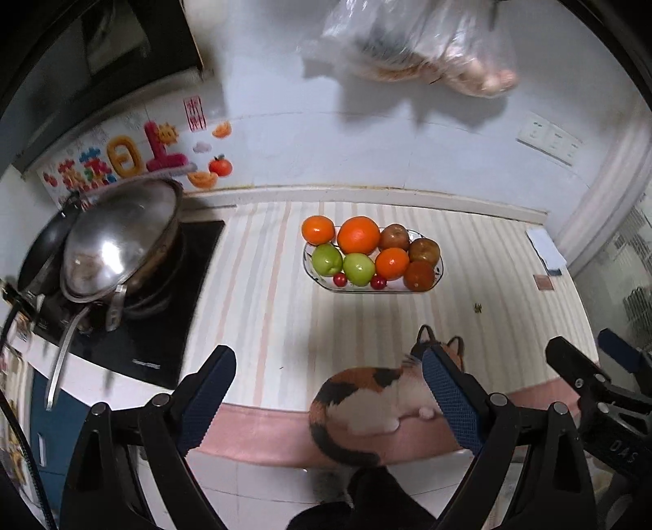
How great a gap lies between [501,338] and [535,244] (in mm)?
358

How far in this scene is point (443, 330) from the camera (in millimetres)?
410

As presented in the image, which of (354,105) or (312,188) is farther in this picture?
(312,188)

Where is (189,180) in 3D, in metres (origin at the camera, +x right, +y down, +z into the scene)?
(-0.355, -0.244, 0.536)

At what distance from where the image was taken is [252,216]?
570mm

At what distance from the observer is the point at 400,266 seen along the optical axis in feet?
1.38

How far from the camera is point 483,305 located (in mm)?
437

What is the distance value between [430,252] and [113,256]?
0.55m

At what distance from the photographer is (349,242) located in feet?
1.45

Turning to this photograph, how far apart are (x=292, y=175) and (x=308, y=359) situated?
0.41 m

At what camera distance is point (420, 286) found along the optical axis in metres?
0.40

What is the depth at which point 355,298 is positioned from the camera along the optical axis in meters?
0.45

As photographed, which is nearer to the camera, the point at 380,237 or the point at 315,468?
the point at 315,468

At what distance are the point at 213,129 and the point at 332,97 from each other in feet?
0.85

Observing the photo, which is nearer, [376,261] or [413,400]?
[413,400]

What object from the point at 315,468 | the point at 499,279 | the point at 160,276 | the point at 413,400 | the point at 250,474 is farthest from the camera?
the point at 250,474

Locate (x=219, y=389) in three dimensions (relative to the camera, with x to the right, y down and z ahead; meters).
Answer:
(-0.046, 0.048, 0.090)

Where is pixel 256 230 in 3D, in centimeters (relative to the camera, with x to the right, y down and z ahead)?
(-16.0, -10.2, 54.3)

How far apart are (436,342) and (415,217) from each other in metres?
0.32

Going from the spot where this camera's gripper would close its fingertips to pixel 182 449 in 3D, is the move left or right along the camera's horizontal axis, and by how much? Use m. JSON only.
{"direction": "left", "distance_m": 0.047}

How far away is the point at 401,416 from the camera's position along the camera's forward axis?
0.33m

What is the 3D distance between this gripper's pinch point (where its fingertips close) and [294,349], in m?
0.28

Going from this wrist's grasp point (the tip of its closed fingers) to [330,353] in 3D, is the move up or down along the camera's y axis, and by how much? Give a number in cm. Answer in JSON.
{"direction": "down", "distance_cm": 9.1}

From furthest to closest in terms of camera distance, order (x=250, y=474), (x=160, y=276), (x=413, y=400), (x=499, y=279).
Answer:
(x=250, y=474) → (x=499, y=279) → (x=160, y=276) → (x=413, y=400)

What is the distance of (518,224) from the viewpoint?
588mm

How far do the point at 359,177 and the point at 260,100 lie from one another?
287 mm

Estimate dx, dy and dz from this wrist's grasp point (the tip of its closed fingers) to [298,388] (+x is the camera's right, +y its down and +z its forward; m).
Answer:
(-0.044, 0.139, 0.226)
